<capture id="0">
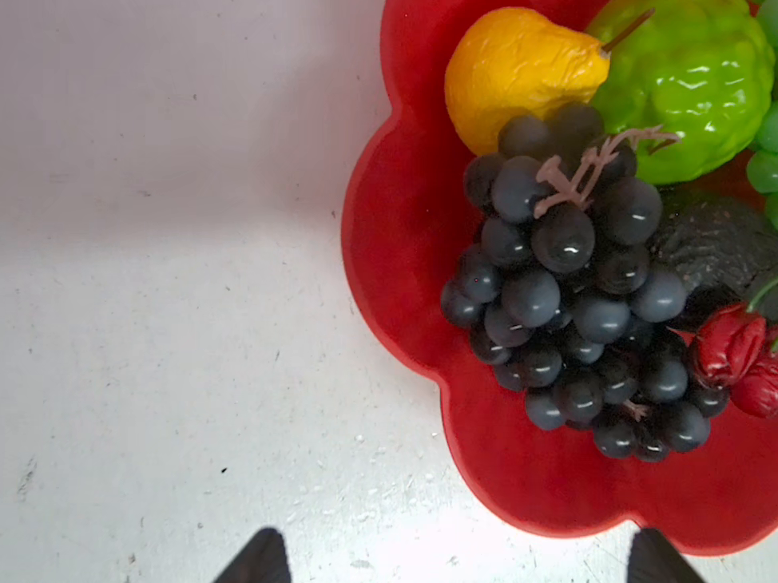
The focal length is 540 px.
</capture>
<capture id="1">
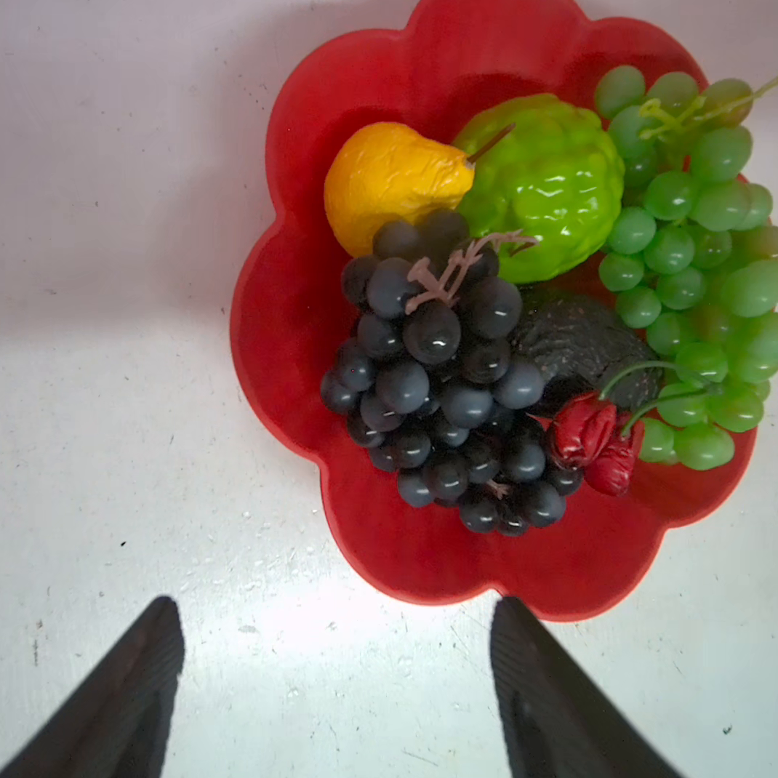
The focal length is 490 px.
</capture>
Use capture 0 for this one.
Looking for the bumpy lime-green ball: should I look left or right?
right
